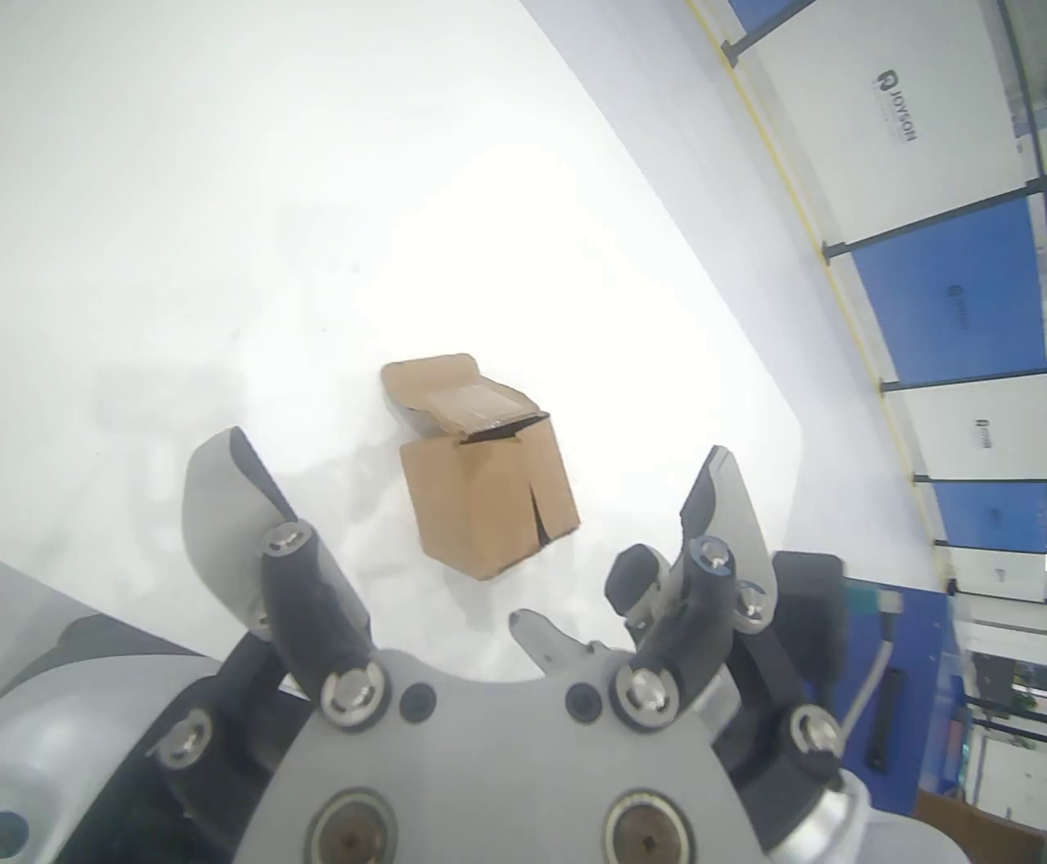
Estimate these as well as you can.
[request] How wide does the hand have to open to take the carton? Give it in mm. No need to be exact. Answer in a sentence.
[reply] To fit around the carton, the fingers should spread 104 millimeters.
[request] Range to the carton? Give it in mm. No need to be exact. Answer in a sentence.
[reply] The carton has a depth from the camera of 221 millimeters.
